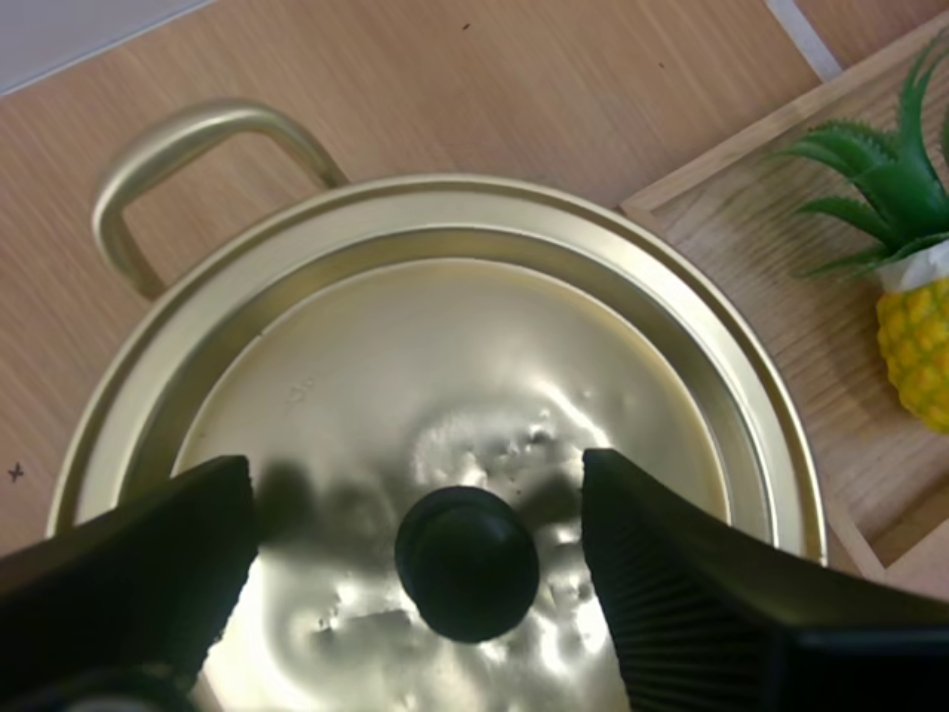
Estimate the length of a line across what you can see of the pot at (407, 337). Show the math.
Physical size ≈ 16.1 cm
Edges: (99, 385), (817, 487)
Size in pixels = √((817 − 99)² + (487 − 385)²) = 725 px
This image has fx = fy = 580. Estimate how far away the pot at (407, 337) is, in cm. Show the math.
Depth = focal length × physical size ÷ size in pixels = 580 × 16.1 ÷ 725 = 12.9 cm
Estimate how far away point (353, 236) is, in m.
0.133
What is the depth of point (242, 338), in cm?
13.1
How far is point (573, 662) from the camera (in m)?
0.126
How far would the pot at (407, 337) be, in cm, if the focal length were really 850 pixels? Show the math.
Depth = focal length × physical size ÷ size in pixels = 850 × 16.1 ÷ 725 = 18.9 cm
